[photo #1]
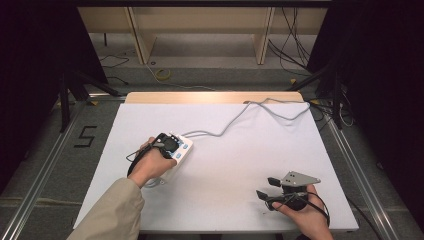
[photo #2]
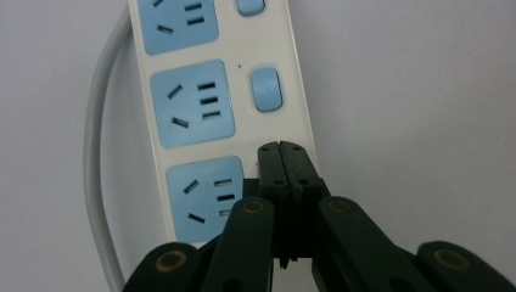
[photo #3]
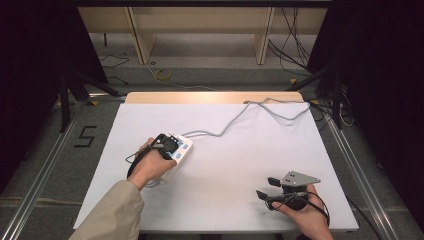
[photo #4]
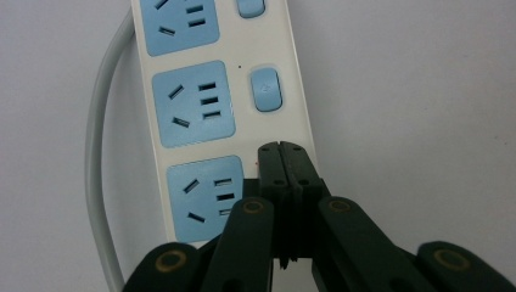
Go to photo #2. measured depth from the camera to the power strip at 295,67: 111 mm
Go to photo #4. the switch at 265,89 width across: 11 mm
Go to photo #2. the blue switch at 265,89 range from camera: 110 mm
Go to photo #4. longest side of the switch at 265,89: 18 mm
